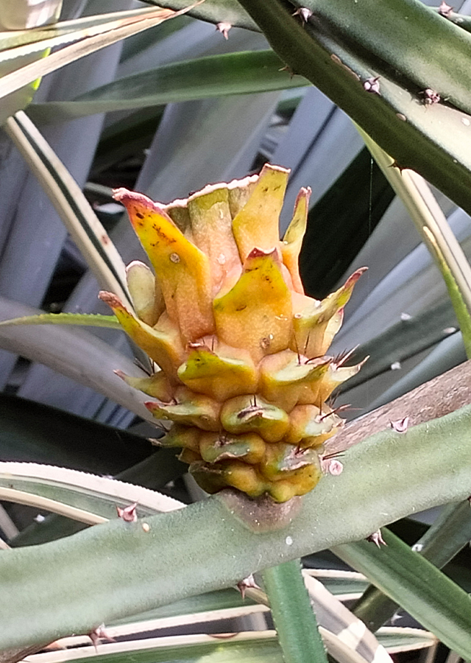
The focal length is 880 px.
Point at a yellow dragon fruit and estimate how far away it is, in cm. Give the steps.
Position in the image: (235, 336)
Edge pixels: (203, 188), (277, 501)
Apparent size = √((277 - 203)² + (501 - 188)²) = 322 px
Real size ≈ 8.0 cm
Distance = focal length × real size / apparent size = 880 × 8.0 / 322 = 21.9 cm
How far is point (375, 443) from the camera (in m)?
0.230
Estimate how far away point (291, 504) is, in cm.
22.5
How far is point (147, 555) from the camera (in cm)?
21.2
